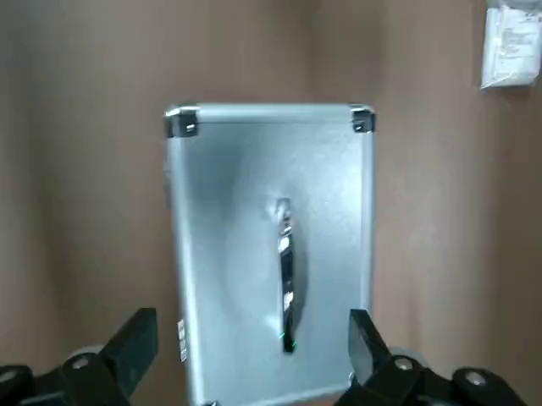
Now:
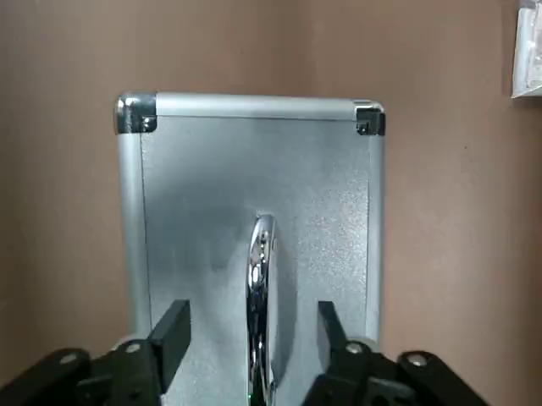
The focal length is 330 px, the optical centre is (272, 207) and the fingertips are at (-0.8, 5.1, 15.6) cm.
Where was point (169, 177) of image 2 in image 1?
[209, 171]
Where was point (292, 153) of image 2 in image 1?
[303, 149]
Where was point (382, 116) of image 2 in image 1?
[373, 116]
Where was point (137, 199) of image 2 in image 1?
[185, 189]
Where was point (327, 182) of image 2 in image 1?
[331, 171]
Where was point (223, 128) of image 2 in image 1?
[251, 131]
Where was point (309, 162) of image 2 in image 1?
[316, 155]
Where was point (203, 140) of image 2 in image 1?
[236, 141]
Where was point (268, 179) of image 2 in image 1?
[285, 171]
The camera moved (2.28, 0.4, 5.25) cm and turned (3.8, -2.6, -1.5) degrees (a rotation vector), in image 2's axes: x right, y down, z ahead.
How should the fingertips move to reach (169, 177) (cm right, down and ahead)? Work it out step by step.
In image 1: (209, 171)
Lens distortion: small
Corrected for the turn = (209, 171) rotated by (-3.8, 2.6, 1.5) degrees = (225, 192)
Shift in x = 225 − 169 = 56 px
Pixels from centre = 225 − 272 = -47 px
Depth = (focal length × move right − pixels from centre × move ahead) ÷ shift = (330 × 2.28 − (-47) × 5.25) ÷ 56 = (752.4 − (-246.75)) ÷ 56 = 999.15 ÷ 56 = 17.8 cm
Right of the camera = (x − centre x) × depth ÷ focal length = (169 − 272) × 17.8 ÷ 330 = -5.6 cm
Down from the camera = (y − centre y) × depth ÷ focal length = (177 − 207) × 17.8 ÷ 330 = -1.6 cm
From the fingertips = (right, down, depth) − fingertips = (-5.6, -1.6, 17.8) − (-0.8, 5.1, 15.6) = (-4.8, -6.7, 2.2) cm
Between the fingers? no
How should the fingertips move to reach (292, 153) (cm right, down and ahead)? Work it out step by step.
In image 1: (303, 149)
Lens distortion: small
Corrected for the turn = (303, 149) rotated by (-3.8, 2.6, 1.5) degrees = (319, 172)
Shift in x = 319 − 292 = 27 px
Pixels from centre = 319 − 272 = 47 px
Depth = (focal length × move right − pixels from centre × move ahead) ÷ shift = (330 × 2.28 − 47 × 5.25) ÷ 27 = (752.4 − 246.75) ÷ 27 = 505.65 ÷ 27 = 18.7 cm
Right of the camera = (x − centre x) × depth ÷ focal length = (292 − 272) × 18.7 ÷ 330 = 1.1 cm
Down from the camera = (y − centre y) × depth ÷ focal length = (153 − 207) × 18.7 ÷ 330 = -3.1 cm
From the fingertips = (right, down, depth) − fingertips = (1.1, -3.1, 18.7) − (-0.8, 5.1, 15.6) = (1.9, -8.2, 3.1) cm
Between the fingers? no
